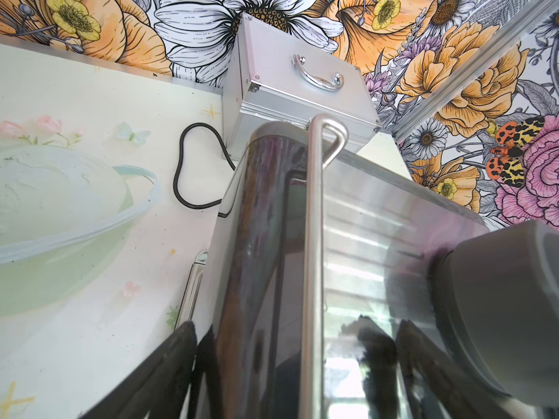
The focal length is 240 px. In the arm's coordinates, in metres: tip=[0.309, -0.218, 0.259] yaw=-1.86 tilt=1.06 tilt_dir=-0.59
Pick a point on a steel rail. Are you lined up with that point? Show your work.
Steel rail: at (313, 253)
Going straight down, the gripper lands at: (205, 343)
Offset right in the image ≈ -0.009 m, ignoring height (the point only appears right of the landing spot because of the viewpoint)
Offset up in the image ≈ 0.022 m
Image right, in the arm's axes = (cos(yaw), sin(yaw)) = (cos(-1.86), sin(-1.86)) = (-0.285, -0.958)
Image up, in the arm's axes = (-sin(yaw), cos(yaw)) = (0.958, -0.285)
Move = offset right · image right + offset up · image up = -0.009 · (-0.285, -0.958) + 0.022 · (0.958, -0.285) = (0.024, 0.002) m
Target = tip + move = (0.309, -0.218) + (0.024, 0.002) = (0.333, -0.216) m
Distance to move = √(0.024² + 0.002²) = 0.024 m
Lined up (within 0.02 m)? 0.024 ≥ 0.02, so no
